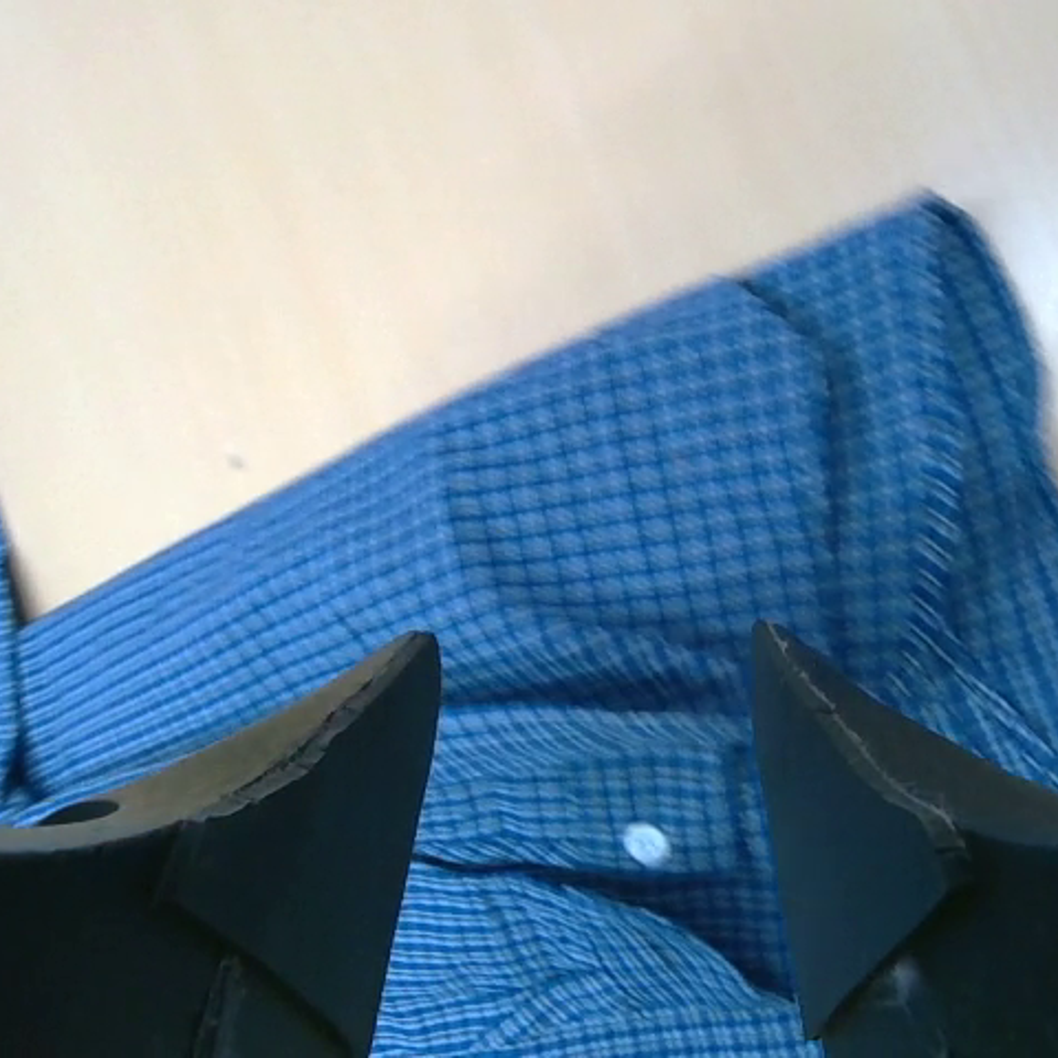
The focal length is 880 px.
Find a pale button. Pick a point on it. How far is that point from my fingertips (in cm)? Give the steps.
Where the fingertips would meet: at (593, 648), depth ≈ 14.9 cm
Pale button: at (646, 843), depth ≈ 25.9 cm
Forward = object depth - fingertip depth = 25.9 - 14.9 = 11.0 cm
Right of the fingertips ≈ 1.2 cm
Down from the fingertips ≈ 7.2 cm
Straight-line distance = √(forward² + right² + down²) = √(11.0² + 1.2² + 7.2²) = 13.2 cm
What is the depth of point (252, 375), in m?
0.308
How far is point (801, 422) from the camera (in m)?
0.223
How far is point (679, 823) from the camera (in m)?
0.256
